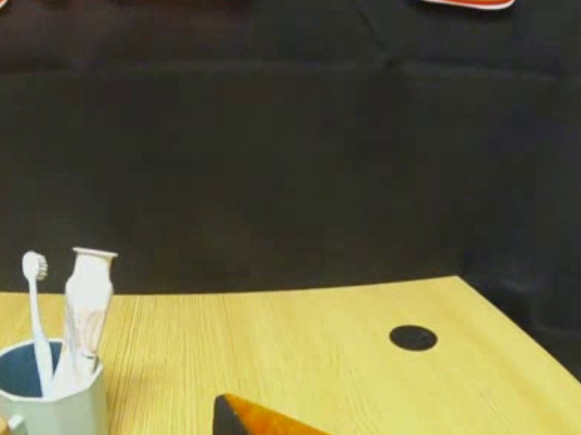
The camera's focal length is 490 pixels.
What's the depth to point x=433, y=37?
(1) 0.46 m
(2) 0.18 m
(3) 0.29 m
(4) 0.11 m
(1) 0.46 m
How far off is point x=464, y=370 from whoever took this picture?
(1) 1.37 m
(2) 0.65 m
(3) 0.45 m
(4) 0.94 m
(3) 0.45 m
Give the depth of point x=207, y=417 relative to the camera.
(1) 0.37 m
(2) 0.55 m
(1) 0.37 m
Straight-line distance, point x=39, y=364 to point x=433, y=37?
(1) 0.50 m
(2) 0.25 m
(1) 0.50 m
